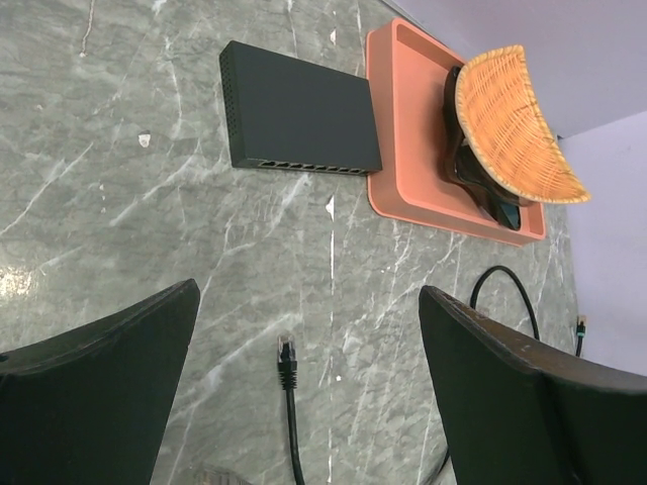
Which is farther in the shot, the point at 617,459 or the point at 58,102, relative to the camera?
the point at 58,102

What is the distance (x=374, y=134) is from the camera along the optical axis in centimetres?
41.1

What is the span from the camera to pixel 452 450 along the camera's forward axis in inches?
4.31

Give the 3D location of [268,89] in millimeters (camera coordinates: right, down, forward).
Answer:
(-46, -133, 336)

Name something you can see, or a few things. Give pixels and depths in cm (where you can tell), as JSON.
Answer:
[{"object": "plug", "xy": [285, 351], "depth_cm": 32.8}, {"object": "black patch cable", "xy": [294, 434]}, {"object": "switch port", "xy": [302, 165], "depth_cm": 34.9}]

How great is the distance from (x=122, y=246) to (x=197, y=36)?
18.8 centimetres

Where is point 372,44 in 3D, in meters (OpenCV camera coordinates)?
(0.059, -0.234, 0.459)

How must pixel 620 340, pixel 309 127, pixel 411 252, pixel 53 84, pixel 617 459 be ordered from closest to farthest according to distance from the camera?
pixel 617 459
pixel 53 84
pixel 309 127
pixel 411 252
pixel 620 340

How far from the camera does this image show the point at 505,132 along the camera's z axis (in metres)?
0.523

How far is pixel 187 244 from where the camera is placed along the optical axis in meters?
0.296

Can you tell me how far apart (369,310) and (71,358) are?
0.340 meters

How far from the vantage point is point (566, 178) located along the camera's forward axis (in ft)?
1.679

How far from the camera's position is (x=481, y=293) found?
1.753 ft

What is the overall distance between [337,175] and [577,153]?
0.669m

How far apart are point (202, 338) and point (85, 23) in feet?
0.784

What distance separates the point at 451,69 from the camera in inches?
21.09

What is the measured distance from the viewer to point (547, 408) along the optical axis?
6.4cm

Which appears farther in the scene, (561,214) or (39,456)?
(561,214)
